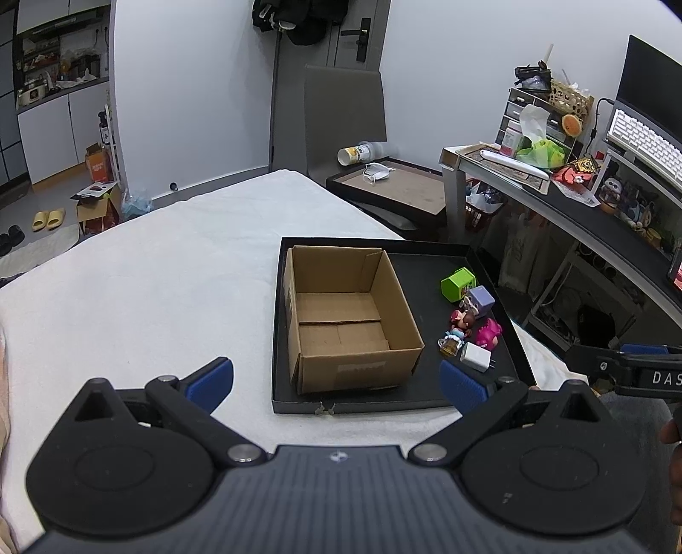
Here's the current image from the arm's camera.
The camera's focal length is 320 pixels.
distance from camera to the spot at pixel (167, 330)? Use a full sentence.

The spot at pixel (167, 330) has a depth from the camera of 454 mm.

When you look at this picture and think about how far things are from the camera, which would you say is nearer, the spot at pixel (335, 363) or the spot at pixel (346, 253)? Use a full sentence.

Looking at the spot at pixel (335, 363) and the spot at pixel (346, 253), what sits nearer the lens is the spot at pixel (335, 363).

Which has the larger depth value, the spot at pixel (517, 260) or the spot at pixel (296, 82)? Use a full sentence.

Seen from the camera, of the spot at pixel (517, 260) and the spot at pixel (296, 82) the further one is the spot at pixel (296, 82).

